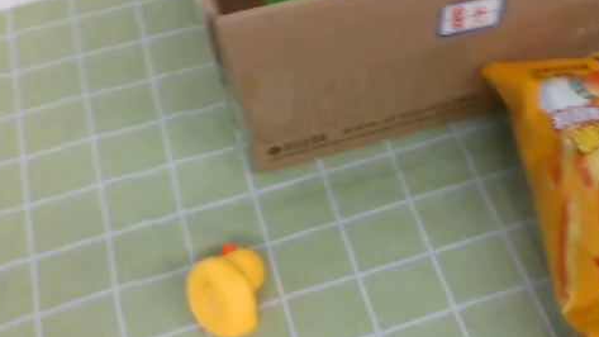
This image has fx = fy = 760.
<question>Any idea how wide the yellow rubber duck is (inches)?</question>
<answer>1.6</answer>
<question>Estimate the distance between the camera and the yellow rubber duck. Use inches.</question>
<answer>17.0</answer>
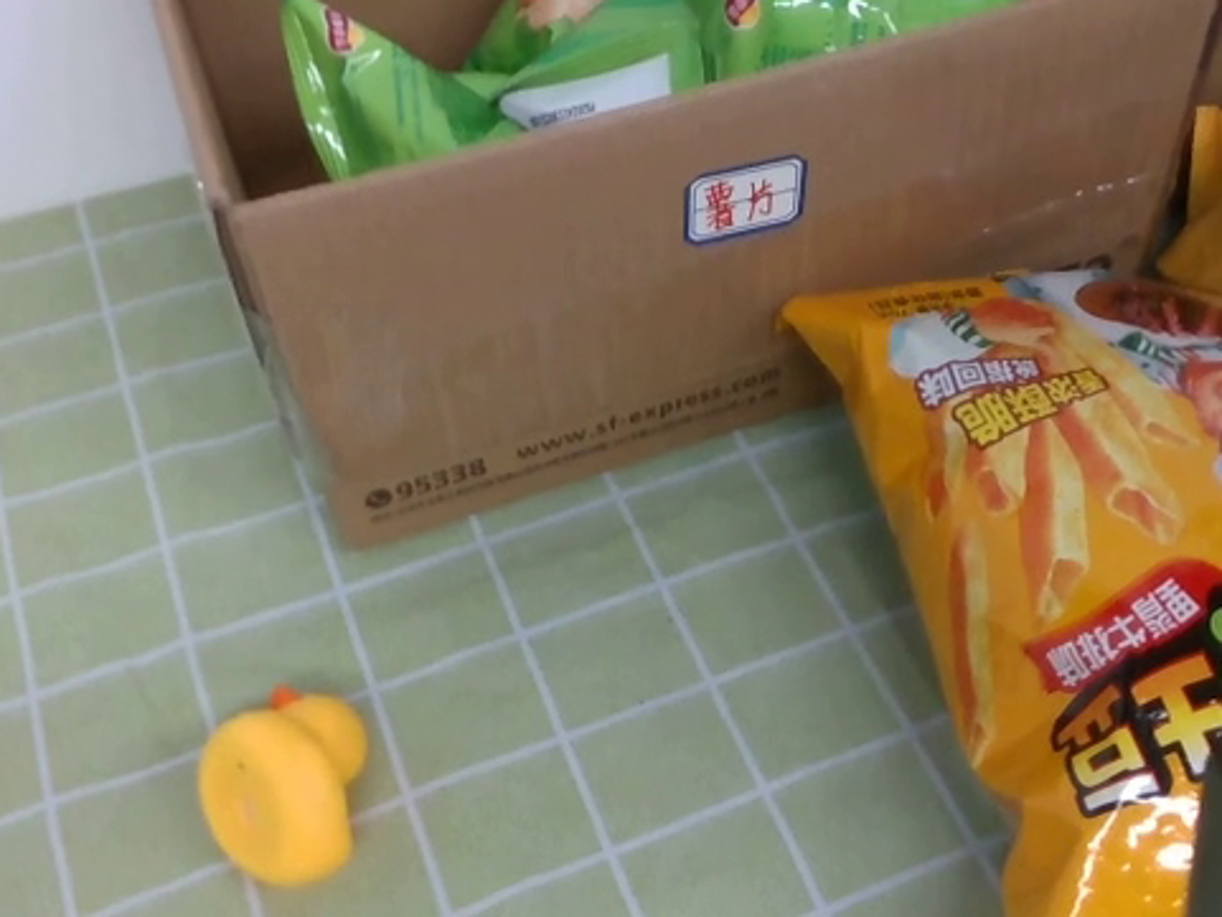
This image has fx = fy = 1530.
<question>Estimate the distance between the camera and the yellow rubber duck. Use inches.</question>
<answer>16.3</answer>
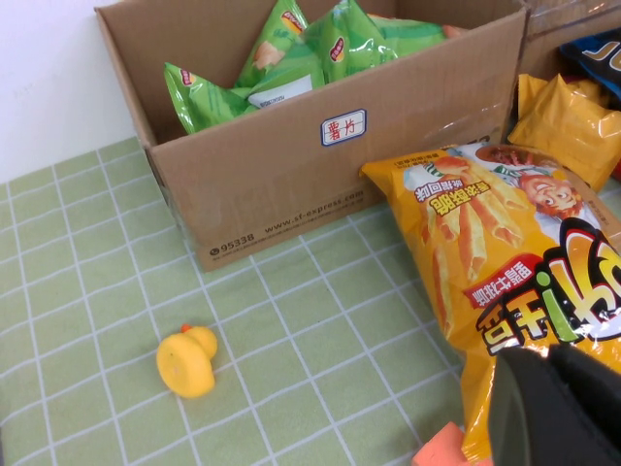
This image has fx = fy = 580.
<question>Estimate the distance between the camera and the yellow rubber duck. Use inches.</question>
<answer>16.7</answer>
